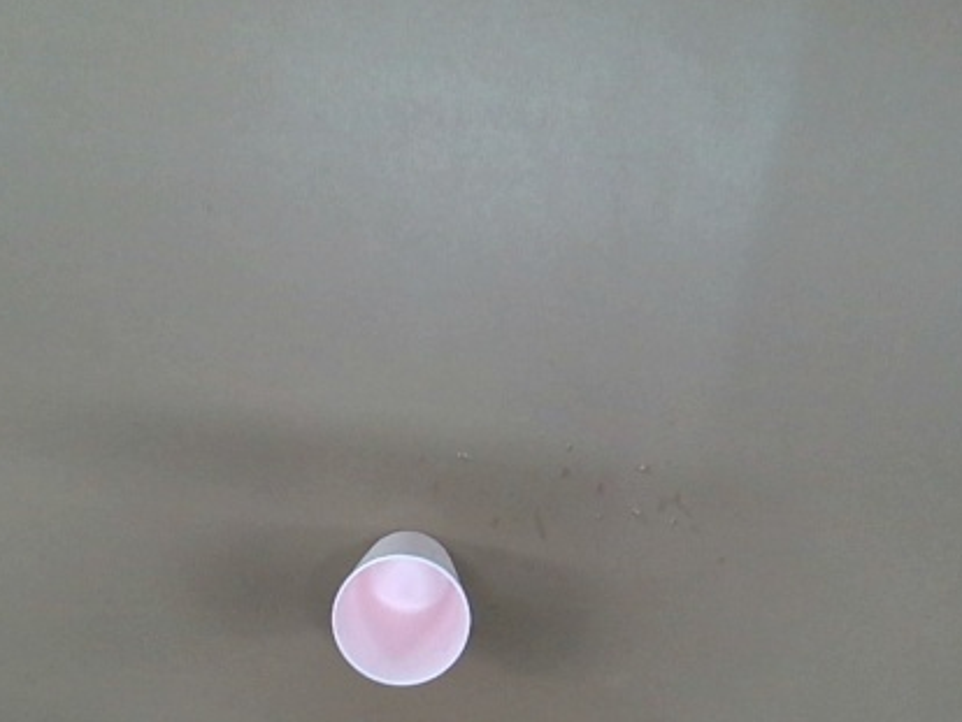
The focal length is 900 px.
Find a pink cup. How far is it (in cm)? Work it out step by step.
Pixel: (400, 616)
Endpoints: (359, 672), (450, 557)
Span in pixels = √((450 - 359)² + (672 - 557)²) = 147 px
Actual span ≈ 8.3 cm
Depth = focal length · actual span / span in pixels = 900 · 8.3 / 147 = 50.8 cm
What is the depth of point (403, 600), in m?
0.57
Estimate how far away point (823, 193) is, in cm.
51.5
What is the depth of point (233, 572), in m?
0.58
